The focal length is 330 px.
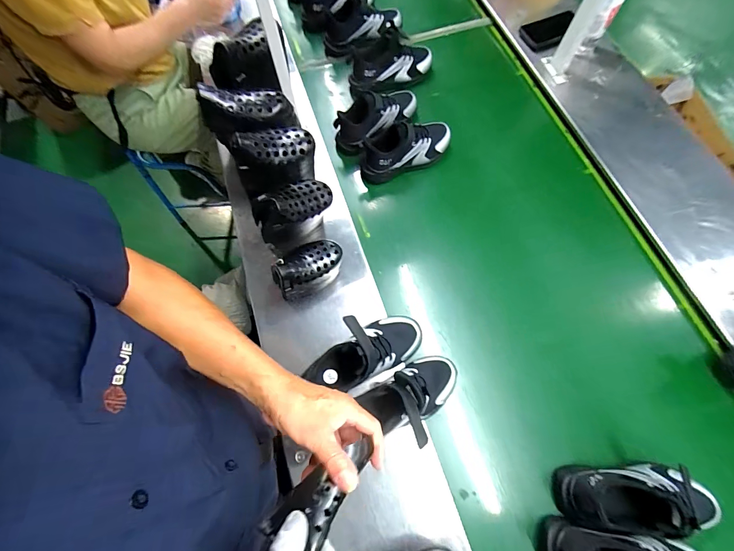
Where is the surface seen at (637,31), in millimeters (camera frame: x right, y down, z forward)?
(1514, -1362, 1828)

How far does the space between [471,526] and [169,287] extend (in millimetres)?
566

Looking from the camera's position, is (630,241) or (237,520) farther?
(630,241)

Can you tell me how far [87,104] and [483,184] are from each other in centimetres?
108.2

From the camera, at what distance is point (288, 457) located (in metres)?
0.533

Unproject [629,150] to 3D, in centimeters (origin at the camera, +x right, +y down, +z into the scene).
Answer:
(59.4, -28.2, 73.8)

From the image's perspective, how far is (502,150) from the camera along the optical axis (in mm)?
764

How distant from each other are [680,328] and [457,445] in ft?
1.552

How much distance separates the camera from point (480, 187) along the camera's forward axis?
757 millimetres

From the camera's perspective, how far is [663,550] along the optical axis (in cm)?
46.0

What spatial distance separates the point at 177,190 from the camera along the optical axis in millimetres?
1622

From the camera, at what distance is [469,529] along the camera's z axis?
519 millimetres

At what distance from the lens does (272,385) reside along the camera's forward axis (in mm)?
338

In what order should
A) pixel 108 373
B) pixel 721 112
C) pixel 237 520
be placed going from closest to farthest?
pixel 108 373
pixel 237 520
pixel 721 112

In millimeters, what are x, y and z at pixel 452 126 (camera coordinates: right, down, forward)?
(205, -357, 784)

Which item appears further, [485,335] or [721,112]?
[721,112]

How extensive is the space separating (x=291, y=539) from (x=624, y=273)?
0.740m

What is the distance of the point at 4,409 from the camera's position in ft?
0.534

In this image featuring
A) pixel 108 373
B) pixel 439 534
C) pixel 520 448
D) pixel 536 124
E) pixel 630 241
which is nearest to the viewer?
pixel 108 373

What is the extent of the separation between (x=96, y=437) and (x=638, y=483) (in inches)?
25.80

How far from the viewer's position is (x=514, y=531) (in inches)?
20.37

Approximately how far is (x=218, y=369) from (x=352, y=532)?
35.9cm

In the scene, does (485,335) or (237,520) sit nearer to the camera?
(237,520)
